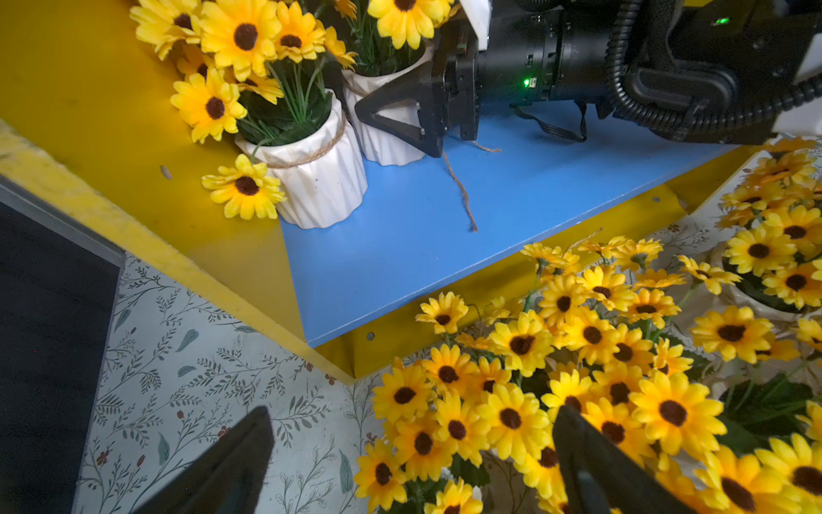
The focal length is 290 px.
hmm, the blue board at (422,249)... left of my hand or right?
Easy: right.
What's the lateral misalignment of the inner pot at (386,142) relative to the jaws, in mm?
Best guess: 23 mm to the left.
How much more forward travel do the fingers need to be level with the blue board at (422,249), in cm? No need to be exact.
The blue board at (422,249): 16 cm.
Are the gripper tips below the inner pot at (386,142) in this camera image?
Yes.
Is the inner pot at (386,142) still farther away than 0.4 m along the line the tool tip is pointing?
No
